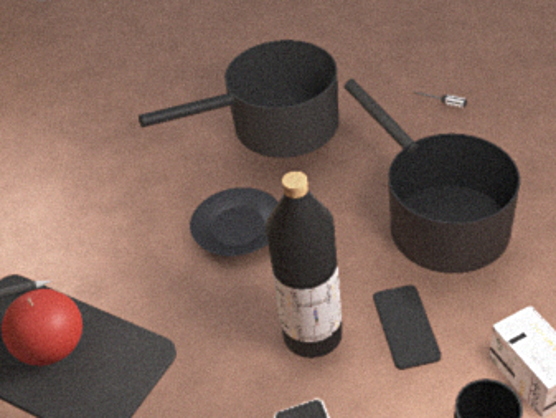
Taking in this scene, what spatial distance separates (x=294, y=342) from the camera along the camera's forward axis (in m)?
1.221

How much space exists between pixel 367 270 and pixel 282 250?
29.5 centimetres

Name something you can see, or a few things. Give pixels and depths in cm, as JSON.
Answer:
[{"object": "mug", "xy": [484, 417], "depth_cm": 113.3}]

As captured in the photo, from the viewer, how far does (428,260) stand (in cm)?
131.1

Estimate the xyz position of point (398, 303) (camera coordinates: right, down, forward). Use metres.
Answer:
(0.180, 0.140, 1.277)

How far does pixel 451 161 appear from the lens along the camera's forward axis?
140.7 centimetres

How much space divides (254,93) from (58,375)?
0.827 m

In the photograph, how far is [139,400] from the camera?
92.2cm

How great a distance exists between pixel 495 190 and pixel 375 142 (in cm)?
25.2

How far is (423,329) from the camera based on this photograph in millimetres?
1239

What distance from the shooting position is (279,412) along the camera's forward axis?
117.0cm

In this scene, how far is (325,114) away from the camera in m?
1.510

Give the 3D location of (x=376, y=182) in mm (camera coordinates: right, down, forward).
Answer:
(171, -45, 1473)

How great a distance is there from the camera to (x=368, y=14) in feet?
6.019
